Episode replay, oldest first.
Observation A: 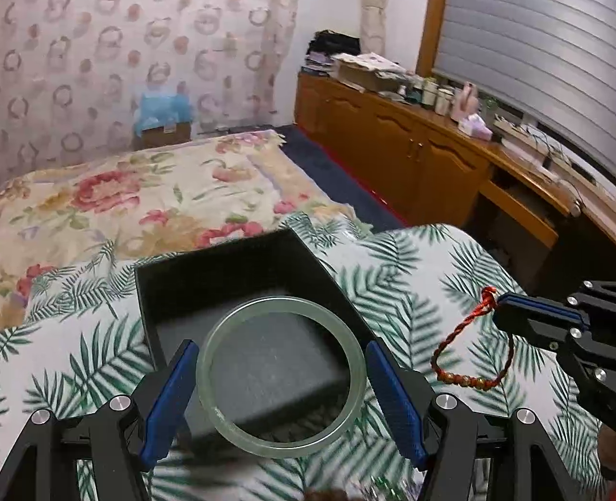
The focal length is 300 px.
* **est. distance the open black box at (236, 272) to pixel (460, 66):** 189.0 centimetres
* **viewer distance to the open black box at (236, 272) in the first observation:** 23.0 centimetres
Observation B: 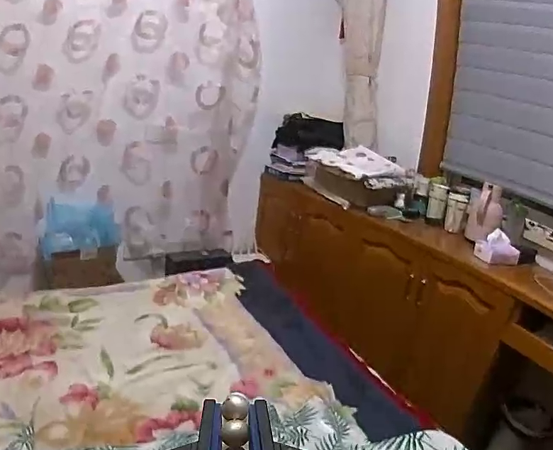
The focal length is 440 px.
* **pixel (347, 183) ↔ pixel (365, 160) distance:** 16.2 centimetres
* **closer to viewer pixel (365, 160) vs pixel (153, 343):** pixel (153, 343)
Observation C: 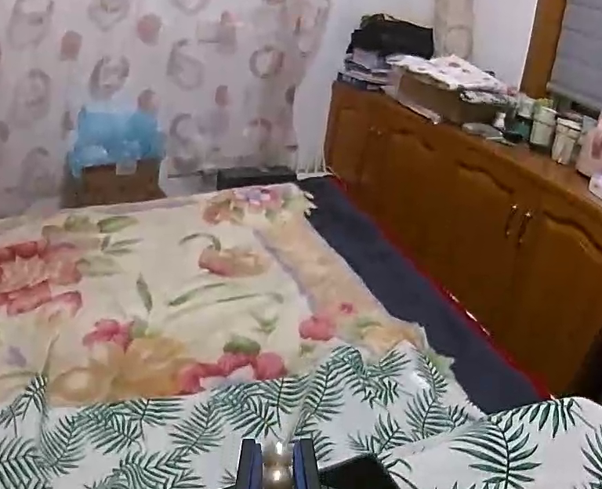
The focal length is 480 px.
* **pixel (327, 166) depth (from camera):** 233.1 centimetres
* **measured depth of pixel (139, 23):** 168.0 centimetres
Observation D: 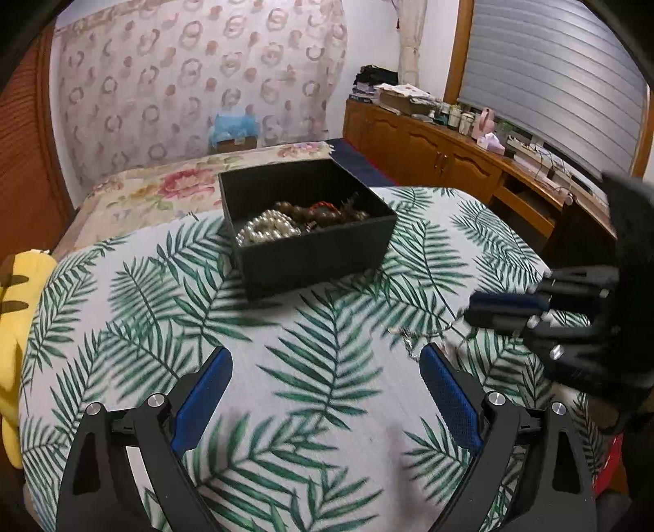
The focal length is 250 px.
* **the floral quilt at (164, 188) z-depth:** 86.2 centimetres
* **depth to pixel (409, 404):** 14.5 centimetres
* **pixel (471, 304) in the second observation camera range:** 134.4 centimetres
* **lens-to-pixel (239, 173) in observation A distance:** 101.2 centimetres
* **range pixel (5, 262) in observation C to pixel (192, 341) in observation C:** 51.5 centimetres
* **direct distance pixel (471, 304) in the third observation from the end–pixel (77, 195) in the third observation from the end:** 172.4 centimetres
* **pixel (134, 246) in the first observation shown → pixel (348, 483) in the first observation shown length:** 68.9 centimetres
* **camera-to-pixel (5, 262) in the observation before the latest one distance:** 93.9 centimetres
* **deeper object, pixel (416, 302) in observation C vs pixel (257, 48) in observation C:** pixel (257, 48) in observation C
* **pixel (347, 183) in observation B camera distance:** 188.2 centimetres
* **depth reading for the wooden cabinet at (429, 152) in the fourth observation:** 130.6 centimetres
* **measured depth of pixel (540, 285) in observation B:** 127.7 centimetres
